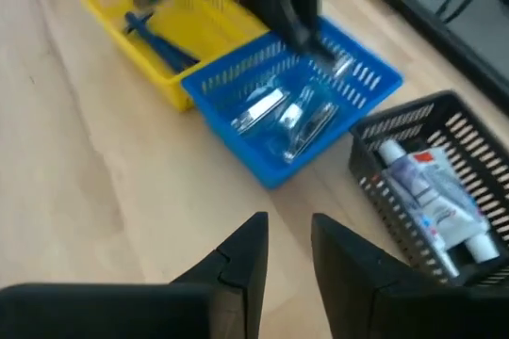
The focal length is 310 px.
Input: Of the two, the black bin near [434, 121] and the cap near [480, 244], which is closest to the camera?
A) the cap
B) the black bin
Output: A)
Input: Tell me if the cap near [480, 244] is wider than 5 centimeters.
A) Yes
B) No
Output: B)
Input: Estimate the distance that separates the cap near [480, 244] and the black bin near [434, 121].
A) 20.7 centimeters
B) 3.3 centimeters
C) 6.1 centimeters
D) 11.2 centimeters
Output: D)
